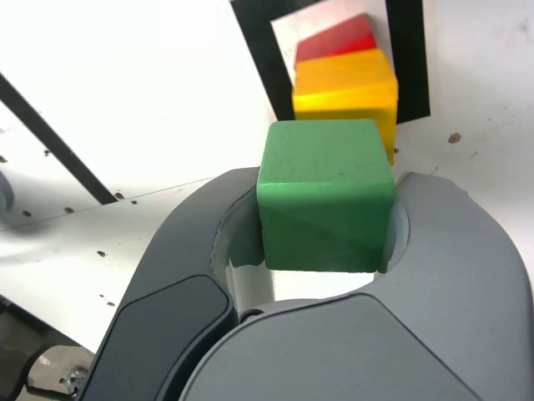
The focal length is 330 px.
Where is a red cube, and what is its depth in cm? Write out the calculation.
Location: (335, 38)
Opposite edges: (296, 48), (372, 29)
Span in pixels = sqrt((372 - 296)^2 + (48 - 29)^2) = 78 px
Real span ≈ 4.3 cm
Depth = focal length * real span / span in pixels = 330 * 4.3 / 78 = 18.2 cm
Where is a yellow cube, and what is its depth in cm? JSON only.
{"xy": [345, 88], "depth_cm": 12.7}
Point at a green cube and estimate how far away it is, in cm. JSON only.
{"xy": [325, 193], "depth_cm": 9.2}
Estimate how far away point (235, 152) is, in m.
0.249
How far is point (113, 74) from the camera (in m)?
0.218
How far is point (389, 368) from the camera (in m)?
0.050
